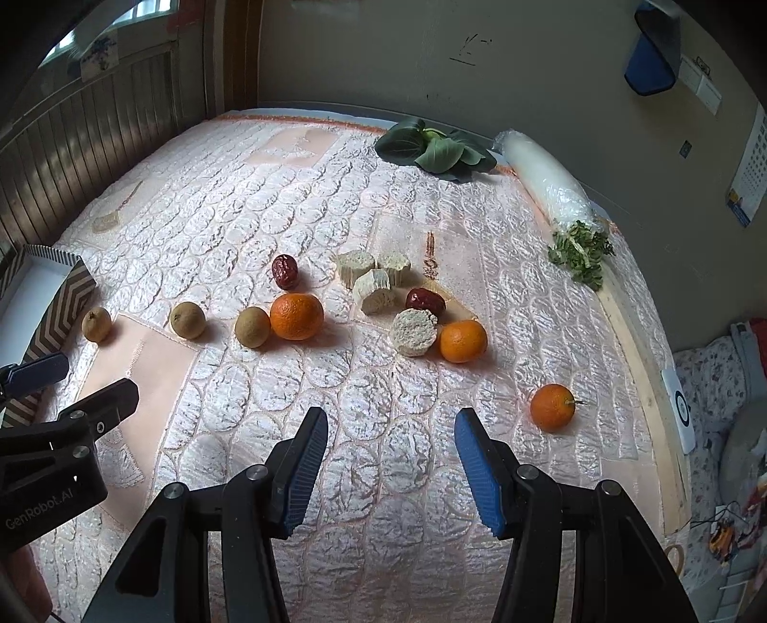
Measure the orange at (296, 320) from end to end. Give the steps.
Actual span ~ 2.7 cm
Edge pixels: (296, 293), (296, 340)
Apparent span = 340 - 293 = 47 px
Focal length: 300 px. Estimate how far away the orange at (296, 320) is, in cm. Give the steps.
Depth = focal length * actual span / apparent span = 300 * 2.7 / 47 = 17.2 cm
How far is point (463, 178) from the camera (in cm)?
33.6
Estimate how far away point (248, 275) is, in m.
0.202
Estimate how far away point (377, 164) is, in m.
0.324
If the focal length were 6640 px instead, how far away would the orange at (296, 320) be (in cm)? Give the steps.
Depth = focal length * actual span / apparent span = 6640 * 2.7 / 47 = 381.4 cm
